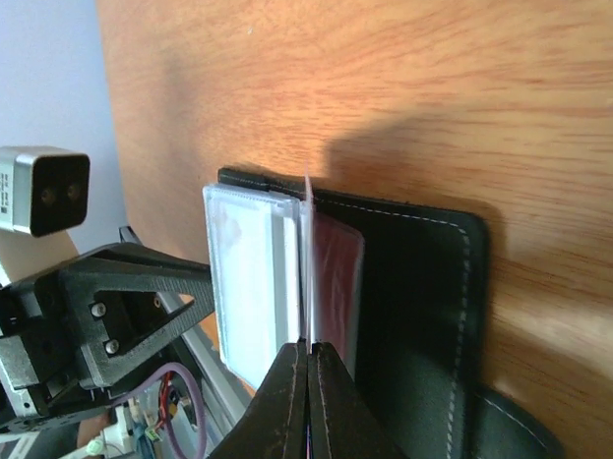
[request] Point (x=247, y=303) is how far from the camera? Report lengths in cm.
[reply] 16.8cm
[request] Give the depth of point (x=51, y=228) relative to the camera. Report lengths in cm.
[reply] 20.5cm
[request] Along the viewing direction, how far away is point (x=152, y=64)? Report lengths in cm.
[reply] 30.0cm
[request] Which is the more distant of point (x=195, y=17) and point (x=577, y=425)?
[reply] point (x=195, y=17)
[request] Distance from camera to point (x=333, y=48): does it exceed 20cm?
[reply] no
[request] please estimate depth for point (x=540, y=278)
Report lengths in cm.
[reply] 7.5cm
[request] If you measured straight from point (x=195, y=17) to point (x=540, y=278) with a ruler, what would you get? Report lengths in cm.
[reply] 20.8cm
